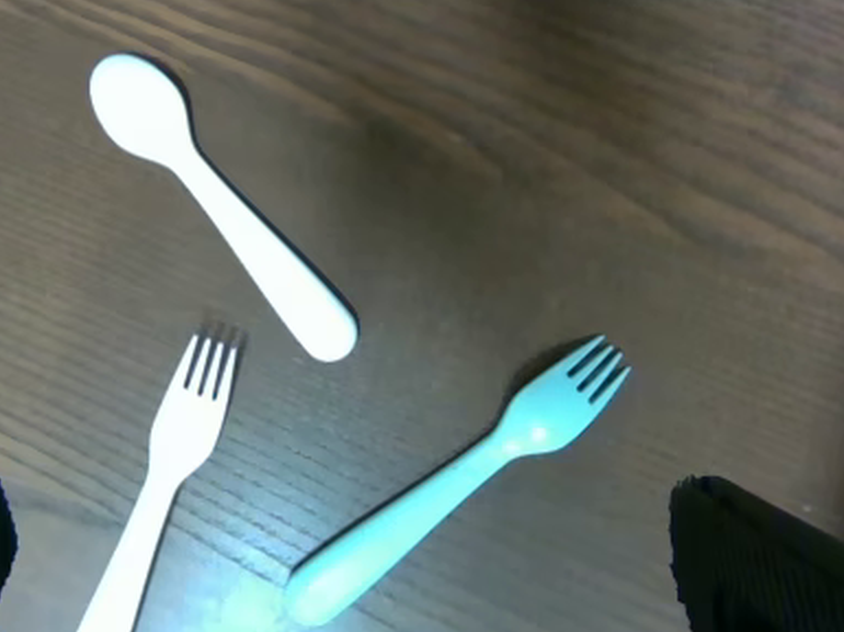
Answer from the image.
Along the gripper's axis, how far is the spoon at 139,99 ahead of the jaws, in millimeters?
Looks like 225 mm.
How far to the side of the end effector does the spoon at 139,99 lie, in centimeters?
Best guess: 8.0 cm left.
